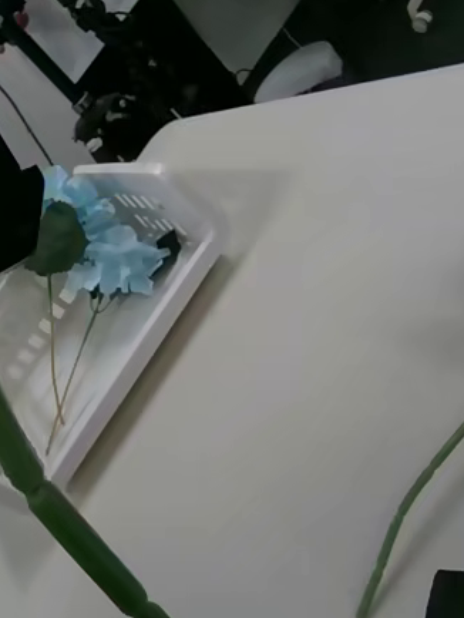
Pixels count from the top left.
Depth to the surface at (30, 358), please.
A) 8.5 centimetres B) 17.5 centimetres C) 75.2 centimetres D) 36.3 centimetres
C
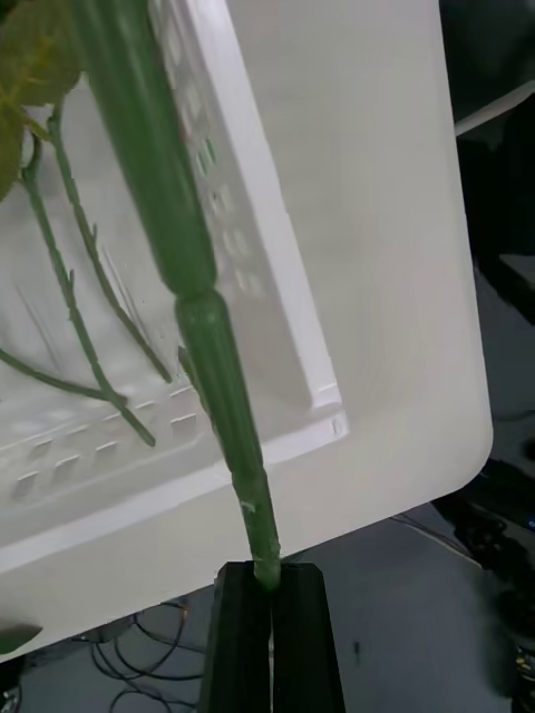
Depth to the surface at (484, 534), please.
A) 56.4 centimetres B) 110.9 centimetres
A
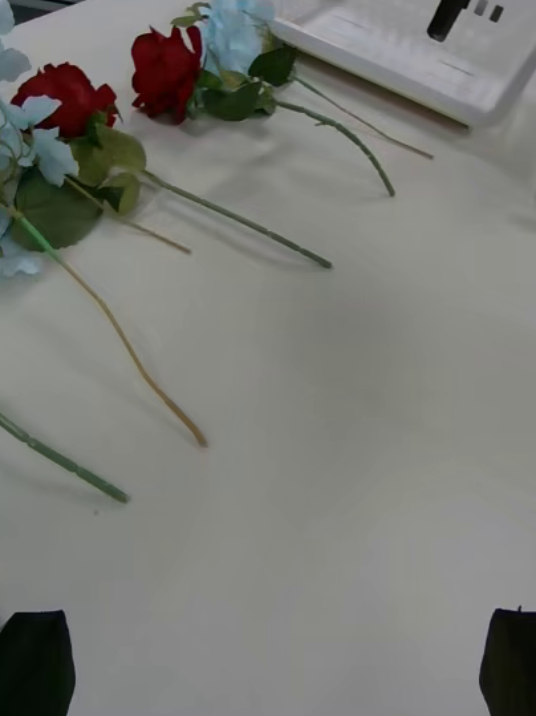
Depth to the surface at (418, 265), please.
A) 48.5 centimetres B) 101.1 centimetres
A
